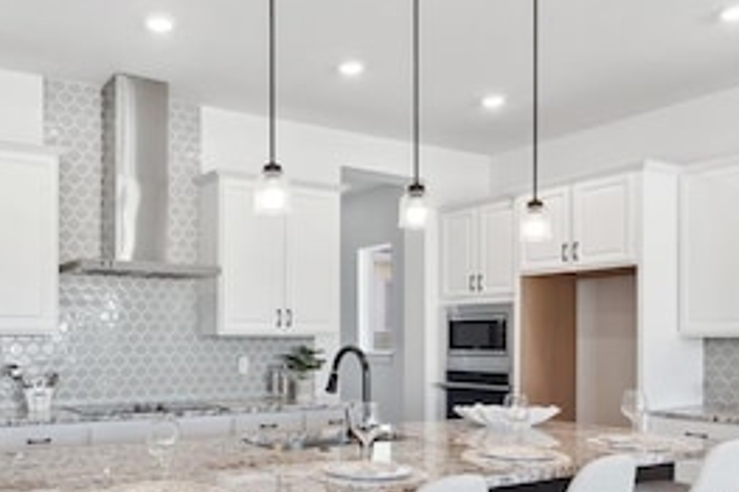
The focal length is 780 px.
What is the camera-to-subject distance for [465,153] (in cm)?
678

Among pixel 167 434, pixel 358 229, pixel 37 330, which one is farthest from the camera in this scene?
pixel 358 229

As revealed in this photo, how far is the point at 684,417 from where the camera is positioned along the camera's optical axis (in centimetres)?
462

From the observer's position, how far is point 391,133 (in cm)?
618

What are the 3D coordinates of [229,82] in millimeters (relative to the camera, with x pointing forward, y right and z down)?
(4846, -890, -978)

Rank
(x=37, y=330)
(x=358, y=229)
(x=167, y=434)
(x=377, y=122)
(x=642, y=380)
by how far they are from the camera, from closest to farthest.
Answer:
1. (x=167, y=434)
2. (x=37, y=330)
3. (x=642, y=380)
4. (x=377, y=122)
5. (x=358, y=229)

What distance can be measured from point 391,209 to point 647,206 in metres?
2.89

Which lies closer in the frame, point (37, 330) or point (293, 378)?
point (37, 330)

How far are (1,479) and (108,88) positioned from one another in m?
3.12

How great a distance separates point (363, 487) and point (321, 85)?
3.34 m

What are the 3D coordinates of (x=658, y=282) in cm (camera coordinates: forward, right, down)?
(509, 174, 26)

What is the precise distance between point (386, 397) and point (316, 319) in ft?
7.19

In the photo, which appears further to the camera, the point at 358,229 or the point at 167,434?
the point at 358,229

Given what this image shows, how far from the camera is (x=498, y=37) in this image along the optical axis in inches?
172

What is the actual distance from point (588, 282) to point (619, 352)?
0.58 meters

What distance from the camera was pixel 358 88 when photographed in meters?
5.08

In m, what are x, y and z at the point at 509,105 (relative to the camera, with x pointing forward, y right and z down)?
(5.56, 0.89, -0.90)

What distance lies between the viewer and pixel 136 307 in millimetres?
4834

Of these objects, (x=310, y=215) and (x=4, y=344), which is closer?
(x=4, y=344)

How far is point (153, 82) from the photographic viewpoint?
15.5ft

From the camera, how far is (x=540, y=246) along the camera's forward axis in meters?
5.64

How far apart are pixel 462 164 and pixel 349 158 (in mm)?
1137

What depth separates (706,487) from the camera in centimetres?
274
